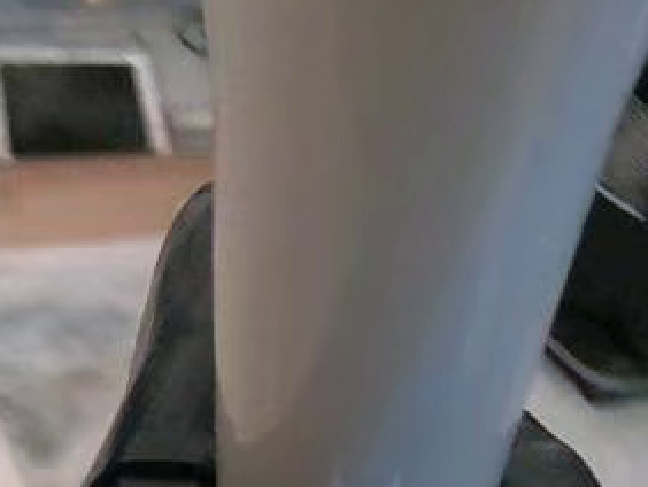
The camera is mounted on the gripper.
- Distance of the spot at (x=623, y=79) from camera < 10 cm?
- yes
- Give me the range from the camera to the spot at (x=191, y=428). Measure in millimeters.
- 74 mm
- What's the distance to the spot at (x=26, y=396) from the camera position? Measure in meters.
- 0.970 m
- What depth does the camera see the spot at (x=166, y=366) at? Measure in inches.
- 3.2 in
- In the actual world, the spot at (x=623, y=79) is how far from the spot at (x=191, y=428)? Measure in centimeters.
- 4.1 cm
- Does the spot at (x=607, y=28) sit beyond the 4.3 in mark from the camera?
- no
